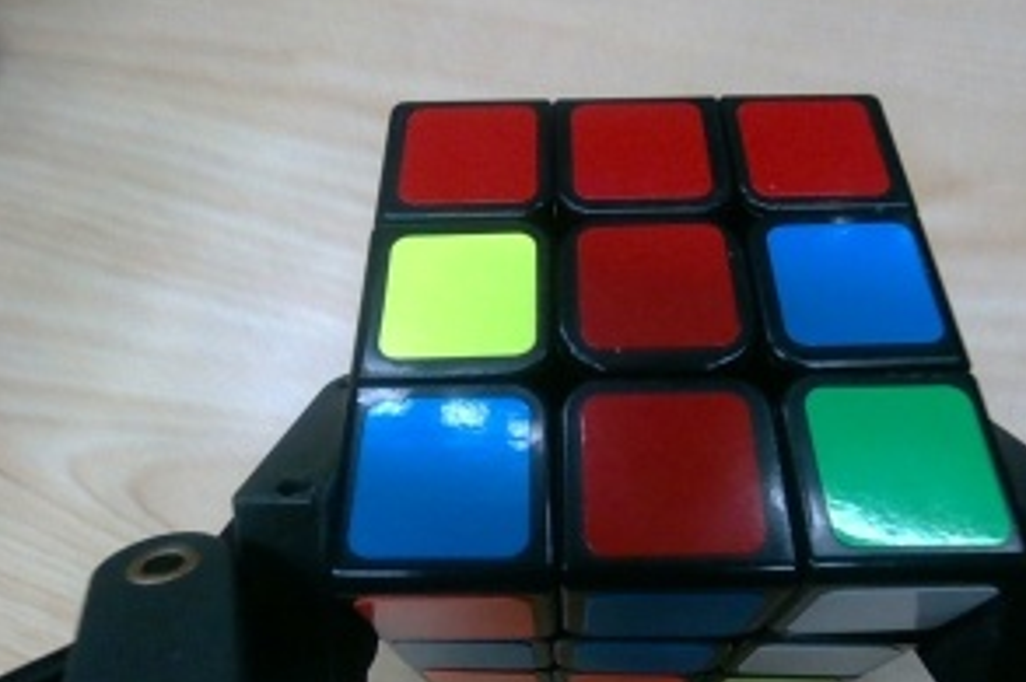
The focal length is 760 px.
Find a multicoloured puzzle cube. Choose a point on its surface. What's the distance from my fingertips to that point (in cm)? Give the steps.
Where the fingertips would meet: pixel (611, 442), depth ≈ 11.2 cm
Multicoloured puzzle cube: pixel (681, 501), depth ≈ 6.0 cm
Ahead = object depth - fingertip depth = 6.0 - 11.2 = -5.2 cm
Right of the fingertips ≈ 0.1 cm
Down from the fingertips ≈ 0.1 cm
Total distance = √(ahead² + right² + down²) = √((-5.2)² + 0.1² + 0.1²) = 5.2 cm
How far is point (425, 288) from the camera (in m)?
0.07
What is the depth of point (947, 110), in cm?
19.8
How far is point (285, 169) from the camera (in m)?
0.20
